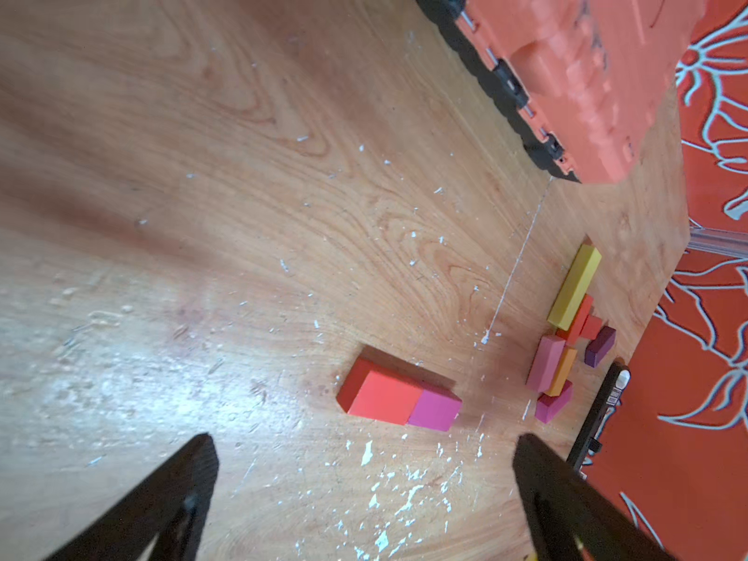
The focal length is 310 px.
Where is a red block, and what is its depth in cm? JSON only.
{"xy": [378, 394], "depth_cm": 20.3}
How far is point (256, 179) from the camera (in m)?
0.139
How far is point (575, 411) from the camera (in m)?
0.509
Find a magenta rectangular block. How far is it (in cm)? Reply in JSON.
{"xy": [550, 347], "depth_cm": 34.8}
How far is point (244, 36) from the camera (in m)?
0.122
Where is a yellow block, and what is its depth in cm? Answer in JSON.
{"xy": [575, 287], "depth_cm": 34.0}
